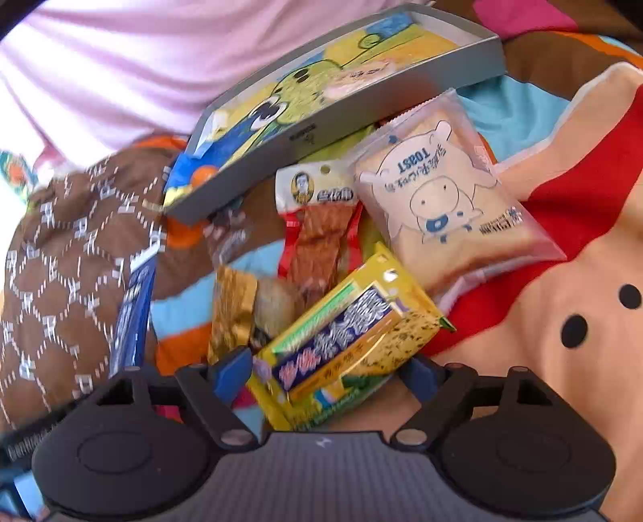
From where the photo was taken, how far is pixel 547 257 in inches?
4.70

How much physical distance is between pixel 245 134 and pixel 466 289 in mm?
315

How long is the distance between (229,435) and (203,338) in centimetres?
19.2

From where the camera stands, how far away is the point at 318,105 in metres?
0.27

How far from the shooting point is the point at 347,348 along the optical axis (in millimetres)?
122

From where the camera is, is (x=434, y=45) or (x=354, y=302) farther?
(x=434, y=45)

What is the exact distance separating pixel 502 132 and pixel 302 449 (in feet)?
0.71

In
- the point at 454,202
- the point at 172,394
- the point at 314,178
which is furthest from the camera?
the point at 314,178

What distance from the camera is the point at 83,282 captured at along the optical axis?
11.09 inches

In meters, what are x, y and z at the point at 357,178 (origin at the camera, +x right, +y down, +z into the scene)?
(0.022, -0.067, 0.190)

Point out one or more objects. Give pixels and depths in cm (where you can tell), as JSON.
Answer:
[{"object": "orange sweet", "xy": [203, 174], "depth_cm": 26.2}, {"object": "yellow cracker packet", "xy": [346, 333], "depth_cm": 12.4}, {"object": "gold-wrapped snack", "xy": [235, 313], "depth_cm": 19.6}, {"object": "red spicy strip pack", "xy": [318, 228], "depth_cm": 21.1}, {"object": "clear toast bag", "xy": [450, 192]}]

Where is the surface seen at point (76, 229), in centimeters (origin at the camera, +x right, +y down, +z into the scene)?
(-35.7, -7.2, 31.6)

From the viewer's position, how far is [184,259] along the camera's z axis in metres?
0.31

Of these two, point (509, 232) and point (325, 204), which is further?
point (325, 204)

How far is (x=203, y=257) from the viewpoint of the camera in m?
0.28

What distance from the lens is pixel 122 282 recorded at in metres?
0.28

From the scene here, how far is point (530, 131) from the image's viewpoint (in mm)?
149

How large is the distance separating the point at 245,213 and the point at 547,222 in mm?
240
